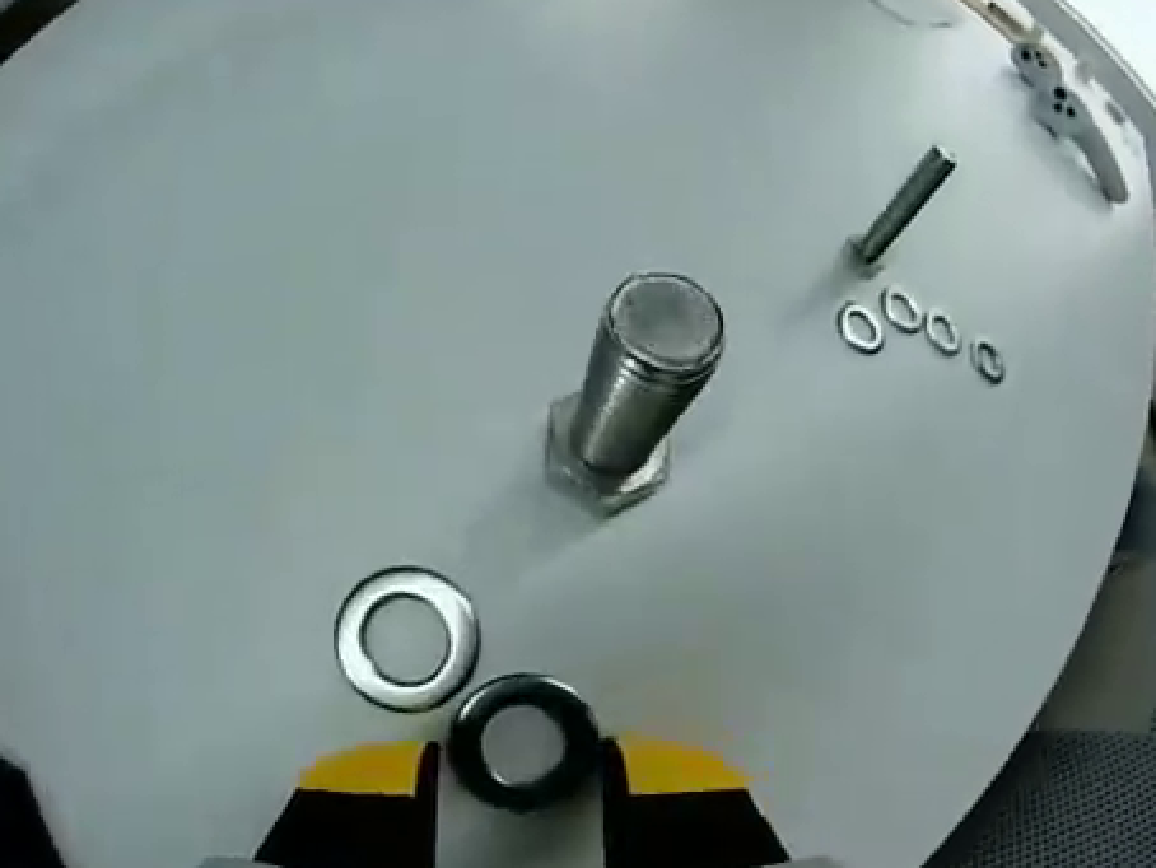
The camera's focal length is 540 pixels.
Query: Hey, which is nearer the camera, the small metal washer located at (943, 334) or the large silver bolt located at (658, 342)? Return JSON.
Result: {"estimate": "large silver bolt"}
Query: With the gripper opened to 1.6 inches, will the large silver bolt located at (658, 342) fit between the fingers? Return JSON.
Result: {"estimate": true}
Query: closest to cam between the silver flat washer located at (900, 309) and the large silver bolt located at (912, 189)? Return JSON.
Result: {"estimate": "large silver bolt"}
